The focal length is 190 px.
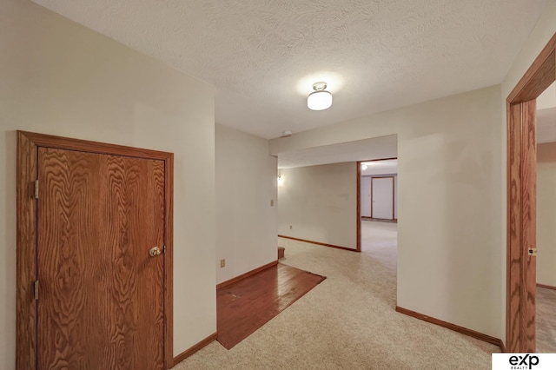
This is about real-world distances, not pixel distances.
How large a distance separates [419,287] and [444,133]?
1714 mm

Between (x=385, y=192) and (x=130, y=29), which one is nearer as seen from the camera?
(x=130, y=29)

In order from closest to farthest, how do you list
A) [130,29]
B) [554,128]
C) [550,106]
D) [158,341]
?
[130,29]
[158,341]
[550,106]
[554,128]

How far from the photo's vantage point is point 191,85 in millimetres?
1738

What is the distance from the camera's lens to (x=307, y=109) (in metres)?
2.36

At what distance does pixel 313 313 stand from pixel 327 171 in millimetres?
3746

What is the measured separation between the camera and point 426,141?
2150mm

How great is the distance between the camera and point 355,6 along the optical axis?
103cm

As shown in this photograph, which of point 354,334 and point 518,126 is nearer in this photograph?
point 518,126

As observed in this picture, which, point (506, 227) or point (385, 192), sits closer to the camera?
point (506, 227)

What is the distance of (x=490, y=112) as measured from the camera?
1.84 meters

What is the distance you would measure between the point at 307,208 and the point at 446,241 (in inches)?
150

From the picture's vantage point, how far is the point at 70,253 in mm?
1142

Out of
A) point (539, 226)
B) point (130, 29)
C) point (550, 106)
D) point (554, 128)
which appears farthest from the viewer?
point (539, 226)

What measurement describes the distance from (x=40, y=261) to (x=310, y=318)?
2301 mm

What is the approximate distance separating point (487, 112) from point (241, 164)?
3.01 metres

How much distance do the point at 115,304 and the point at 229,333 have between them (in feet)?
3.75

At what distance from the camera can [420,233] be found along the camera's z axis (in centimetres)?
217

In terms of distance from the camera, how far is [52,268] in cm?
108

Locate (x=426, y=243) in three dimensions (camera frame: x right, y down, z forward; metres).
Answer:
(1.65, 0.65, 2.12)

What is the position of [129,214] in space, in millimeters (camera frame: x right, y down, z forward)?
(-1061, 215, 1378)

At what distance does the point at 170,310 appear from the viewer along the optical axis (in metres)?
1.56

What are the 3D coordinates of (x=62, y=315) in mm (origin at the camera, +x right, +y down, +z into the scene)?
(-1248, 759, 1117)
